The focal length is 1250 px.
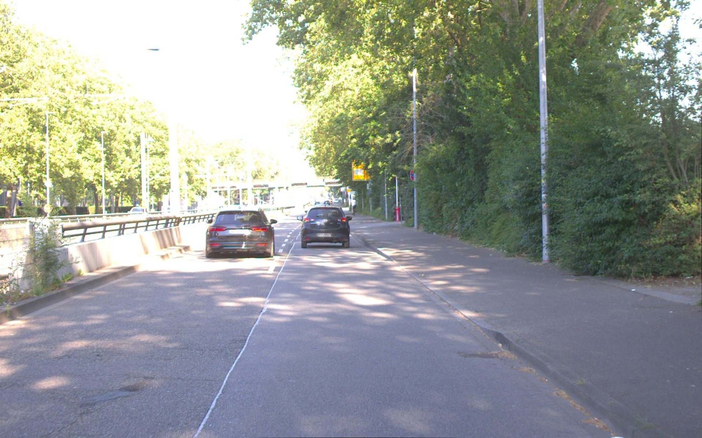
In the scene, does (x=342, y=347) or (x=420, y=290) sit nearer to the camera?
(x=342, y=347)

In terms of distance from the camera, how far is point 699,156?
18.9 meters

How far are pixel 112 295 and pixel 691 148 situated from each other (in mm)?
9532

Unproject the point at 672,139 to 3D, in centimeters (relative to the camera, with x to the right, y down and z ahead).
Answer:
(495, -114, 1913)

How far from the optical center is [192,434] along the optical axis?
27.5 ft

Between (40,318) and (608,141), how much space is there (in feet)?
32.8

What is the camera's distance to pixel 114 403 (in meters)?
9.64

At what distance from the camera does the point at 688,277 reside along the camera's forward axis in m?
19.7

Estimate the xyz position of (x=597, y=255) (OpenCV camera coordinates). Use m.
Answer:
(4.44, 0.73, 22.39)

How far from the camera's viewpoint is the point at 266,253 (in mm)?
34168

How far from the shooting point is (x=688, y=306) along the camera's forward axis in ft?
54.3

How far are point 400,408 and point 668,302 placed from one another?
8.83 meters

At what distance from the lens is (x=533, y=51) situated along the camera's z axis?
30.3 metres

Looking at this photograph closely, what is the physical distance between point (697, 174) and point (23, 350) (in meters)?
11.3

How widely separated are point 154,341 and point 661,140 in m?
9.86

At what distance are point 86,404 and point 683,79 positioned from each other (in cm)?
1211

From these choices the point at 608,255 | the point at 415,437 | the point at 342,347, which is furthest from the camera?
the point at 608,255

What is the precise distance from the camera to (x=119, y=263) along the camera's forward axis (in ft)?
90.3

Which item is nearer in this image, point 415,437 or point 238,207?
point 415,437

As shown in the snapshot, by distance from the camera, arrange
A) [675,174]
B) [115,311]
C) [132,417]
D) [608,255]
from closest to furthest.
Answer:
[132,417], [115,311], [675,174], [608,255]

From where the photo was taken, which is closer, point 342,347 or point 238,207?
point 342,347

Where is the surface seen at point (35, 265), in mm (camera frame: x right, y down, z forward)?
(-4925, 790, 19687)

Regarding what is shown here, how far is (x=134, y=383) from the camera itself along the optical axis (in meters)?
10.7
